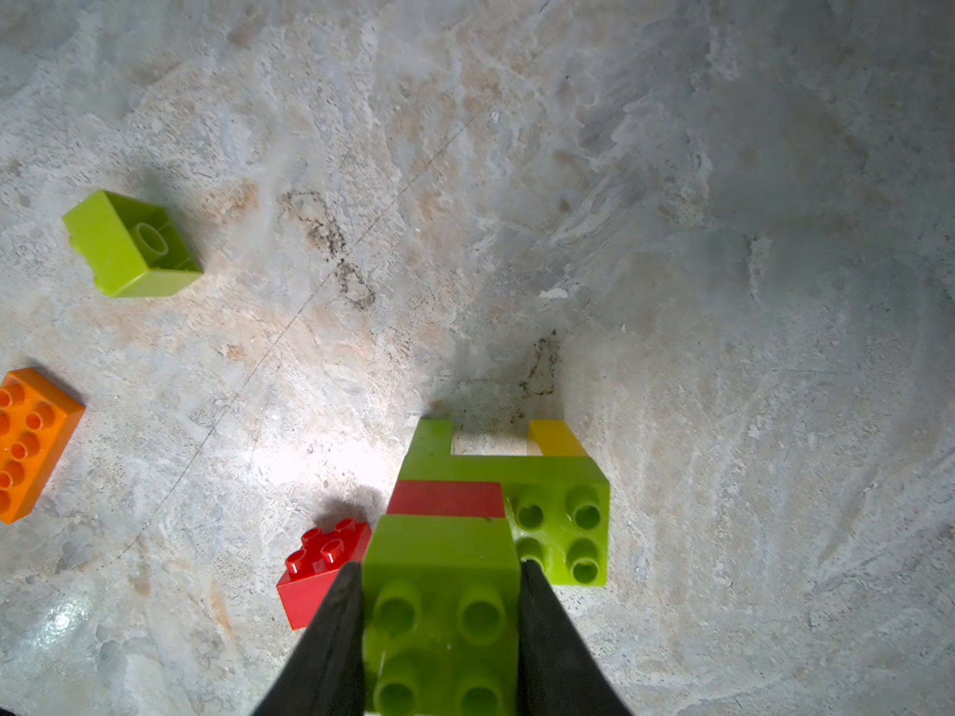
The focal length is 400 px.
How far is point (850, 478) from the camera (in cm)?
17.8
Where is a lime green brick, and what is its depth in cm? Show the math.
Location: (125, 237)
Opposite edges: (92, 269), (169, 221)
Size in pixels = √((169 − 92)² + (269 − 221)²) = 91 px
Physical size ≈ 3.4 cm
Distance = focal length × physical size / size in pixels = 400 × 3.4 / 91 = 14.9 cm
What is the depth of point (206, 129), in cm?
16.5
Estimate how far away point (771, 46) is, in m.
0.155
